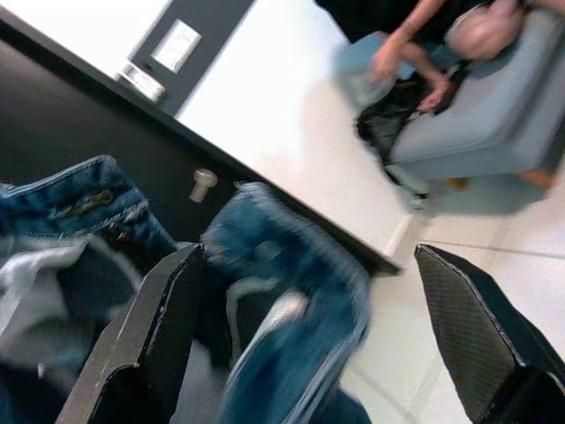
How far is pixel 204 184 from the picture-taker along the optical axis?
113.3cm

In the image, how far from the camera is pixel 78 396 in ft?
0.218

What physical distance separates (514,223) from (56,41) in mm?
1363

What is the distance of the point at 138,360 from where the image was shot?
6.6 centimetres

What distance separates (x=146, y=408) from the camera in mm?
73

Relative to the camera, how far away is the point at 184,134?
108.5cm

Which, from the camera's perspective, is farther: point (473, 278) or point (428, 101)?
point (428, 101)

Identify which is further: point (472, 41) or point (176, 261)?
point (472, 41)

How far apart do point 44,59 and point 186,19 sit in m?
0.422

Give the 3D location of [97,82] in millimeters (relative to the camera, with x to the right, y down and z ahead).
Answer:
(-537, -352, 1026)

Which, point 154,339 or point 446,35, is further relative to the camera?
point 446,35

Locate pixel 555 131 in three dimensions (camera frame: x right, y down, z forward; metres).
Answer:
(0.696, -0.184, 0.893)

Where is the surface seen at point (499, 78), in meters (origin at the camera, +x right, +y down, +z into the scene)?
(0.528, -0.305, 0.855)

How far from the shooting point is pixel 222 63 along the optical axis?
3.663 feet

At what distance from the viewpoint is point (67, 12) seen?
1.017 meters

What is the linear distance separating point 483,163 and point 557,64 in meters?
0.296

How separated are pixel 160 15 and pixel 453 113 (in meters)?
0.896

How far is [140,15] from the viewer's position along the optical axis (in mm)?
1059

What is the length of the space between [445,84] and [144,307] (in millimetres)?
1125

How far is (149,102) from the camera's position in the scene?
106.5cm

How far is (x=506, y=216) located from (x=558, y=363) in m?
1.090
